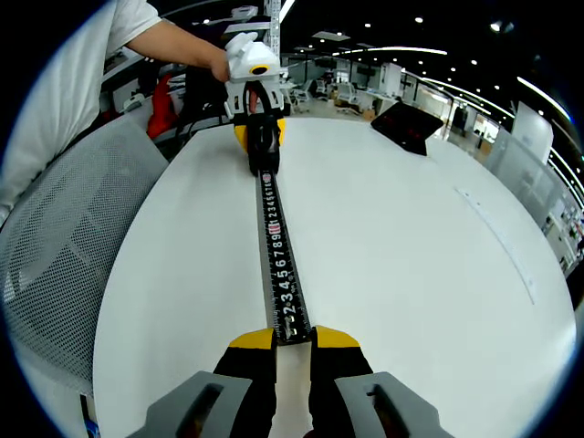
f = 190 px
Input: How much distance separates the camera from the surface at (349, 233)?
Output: roughly 19.5 centimeters
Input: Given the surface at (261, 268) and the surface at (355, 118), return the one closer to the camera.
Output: the surface at (261, 268)
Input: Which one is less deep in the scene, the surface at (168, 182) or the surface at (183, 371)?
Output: the surface at (183, 371)
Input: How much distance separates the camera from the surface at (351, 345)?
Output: roughly 8.1 centimeters
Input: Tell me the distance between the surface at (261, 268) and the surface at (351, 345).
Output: roughly 10.3 centimeters
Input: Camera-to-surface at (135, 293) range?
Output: roughly 13.2 centimeters
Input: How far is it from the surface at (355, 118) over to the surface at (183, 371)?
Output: roughly 448.2 centimeters
